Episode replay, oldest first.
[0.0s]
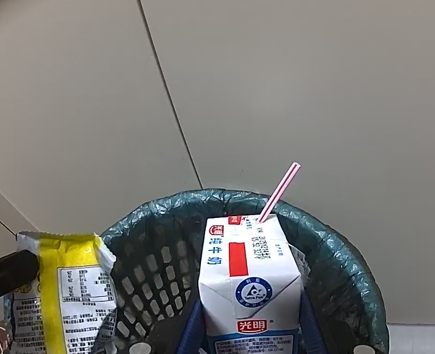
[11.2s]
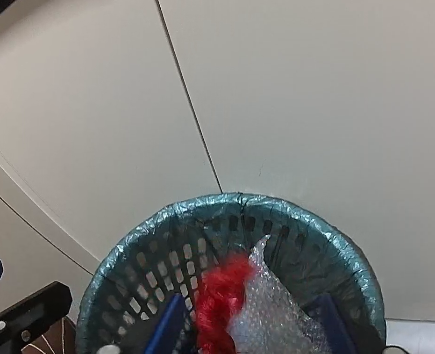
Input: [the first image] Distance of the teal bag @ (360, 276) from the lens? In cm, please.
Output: 18.5 centimetres
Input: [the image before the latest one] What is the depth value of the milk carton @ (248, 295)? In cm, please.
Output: 10.2 centimetres
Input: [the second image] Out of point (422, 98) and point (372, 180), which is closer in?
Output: point (422, 98)
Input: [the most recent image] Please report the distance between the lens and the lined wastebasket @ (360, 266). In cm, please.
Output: 21.3 centimetres
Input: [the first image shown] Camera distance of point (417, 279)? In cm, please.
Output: 29.7 centimetres
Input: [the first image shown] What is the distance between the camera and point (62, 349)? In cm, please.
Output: 12.5 centimetres
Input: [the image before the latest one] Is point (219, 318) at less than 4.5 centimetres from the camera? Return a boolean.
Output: false
